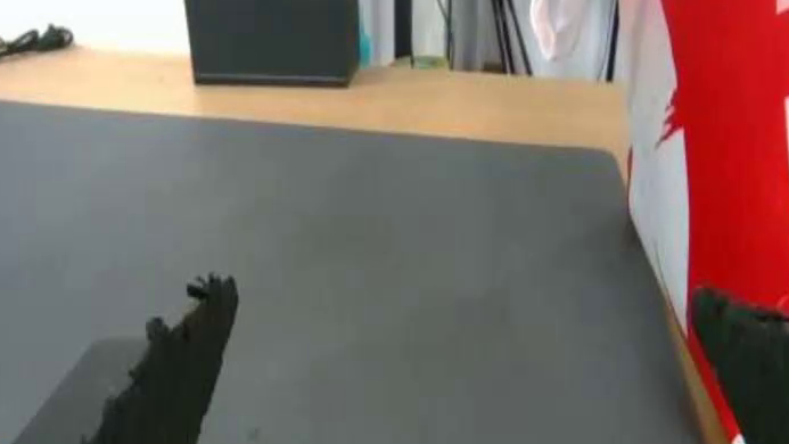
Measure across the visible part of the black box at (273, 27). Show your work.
Physical size ≈ 21.1 cm
Opposite edges: (188, 26), (358, 29)
Size in pixels = √((358 - 188)² + (29 - 26)²) = 170 px
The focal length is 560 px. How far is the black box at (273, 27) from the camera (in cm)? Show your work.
Depth = focal length × physical size / size in pixels = 560 × 21.1 / 170 = 69.5 cm
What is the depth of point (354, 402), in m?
0.286
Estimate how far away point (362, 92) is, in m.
0.698
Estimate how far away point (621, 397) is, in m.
0.294
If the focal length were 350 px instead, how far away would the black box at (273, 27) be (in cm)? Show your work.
Depth = focal length × physical size / size in pixels = 350 × 21.1 / 170 = 43.4 cm
